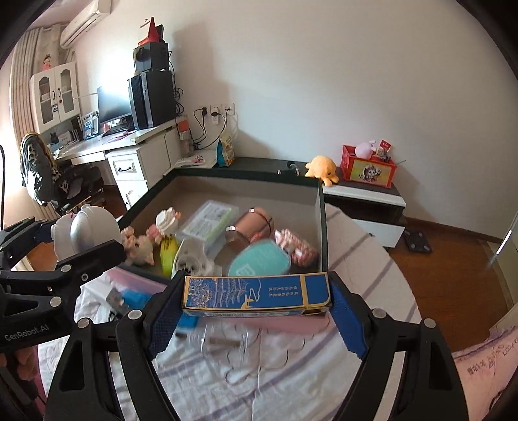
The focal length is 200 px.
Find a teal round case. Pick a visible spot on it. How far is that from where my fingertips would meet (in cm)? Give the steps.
Where the fingertips would meet: at (256, 277), depth ≈ 12.9 cm
Teal round case: at (259, 262), depth ≈ 20.9 cm
Ahead = object depth - fingertip depth = 20.9 - 12.9 = 8.0 cm
Right of the fingertips ≈ 0.3 cm
Down from the fingertips ≈ 0.7 cm
Straight-line distance = √(ahead² + right² + down²) = √(8.0² + 0.3² + 0.7²) = 8.0 cm
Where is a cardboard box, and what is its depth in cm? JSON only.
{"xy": [320, 227], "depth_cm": 23.7}
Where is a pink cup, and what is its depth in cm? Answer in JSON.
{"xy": [249, 228], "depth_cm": 24.2}
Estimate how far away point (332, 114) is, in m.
1.04
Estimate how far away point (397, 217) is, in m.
0.96
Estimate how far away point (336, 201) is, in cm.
103.5
